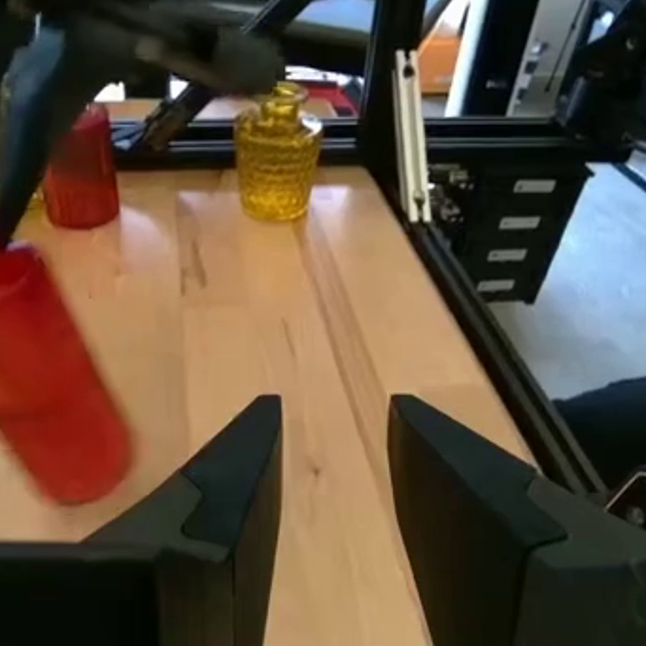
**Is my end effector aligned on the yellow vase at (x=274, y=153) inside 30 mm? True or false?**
True

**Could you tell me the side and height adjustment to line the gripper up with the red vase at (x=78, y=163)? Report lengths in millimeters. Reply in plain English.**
161 mm to the left and 4 mm up in the gripper frame.

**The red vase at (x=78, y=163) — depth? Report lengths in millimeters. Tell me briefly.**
462 mm or so.

